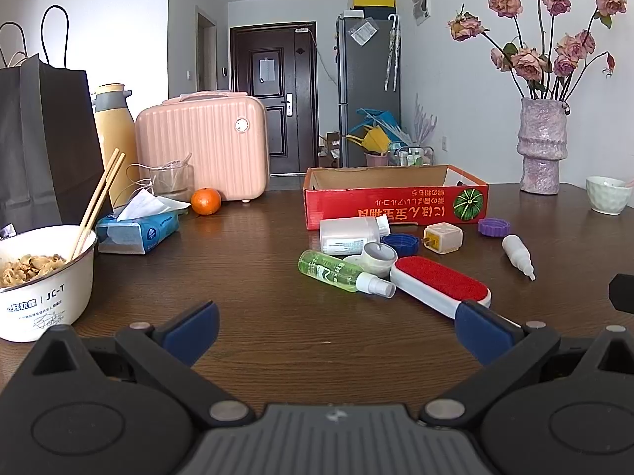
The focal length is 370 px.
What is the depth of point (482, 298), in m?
0.343
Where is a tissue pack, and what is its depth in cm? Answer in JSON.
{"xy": [137, 236], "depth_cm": 51.9}
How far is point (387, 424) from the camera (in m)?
0.055
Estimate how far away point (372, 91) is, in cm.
326.5
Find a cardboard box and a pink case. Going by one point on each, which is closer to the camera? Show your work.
Cardboard box: pixel (404, 193), depth ≈ 61.8 cm
Pink case: pixel (217, 126), depth ≈ 75.6 cm
Comparison: 61.8 < 75.6
Closer: cardboard box
